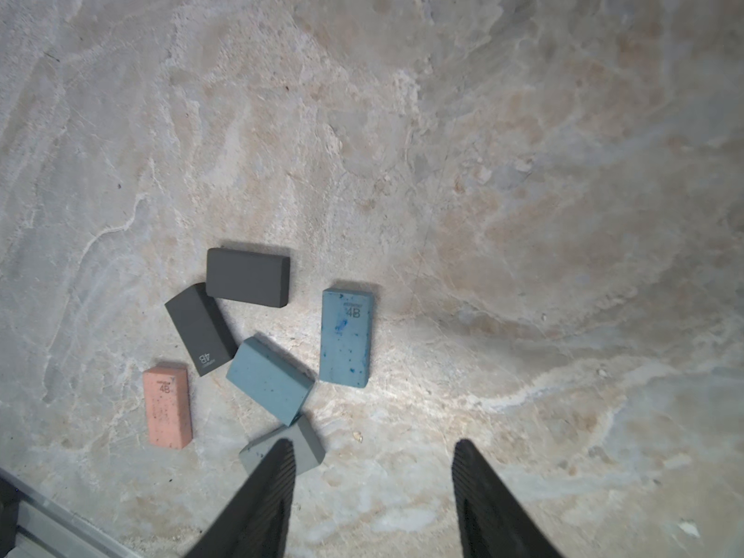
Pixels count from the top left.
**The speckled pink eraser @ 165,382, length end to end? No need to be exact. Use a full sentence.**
The length of the speckled pink eraser @ 165,382 is about 0.05 m.

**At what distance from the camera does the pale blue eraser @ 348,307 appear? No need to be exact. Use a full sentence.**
The z-distance from the camera to the pale blue eraser @ 348,307 is 0.15 m.

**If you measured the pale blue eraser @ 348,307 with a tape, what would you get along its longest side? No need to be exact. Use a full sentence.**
The estimated length of the pale blue eraser @ 348,307 is 0.04 m.

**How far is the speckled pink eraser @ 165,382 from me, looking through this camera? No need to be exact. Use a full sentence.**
The camera sees the speckled pink eraser @ 165,382 at a depth of 0.18 m.

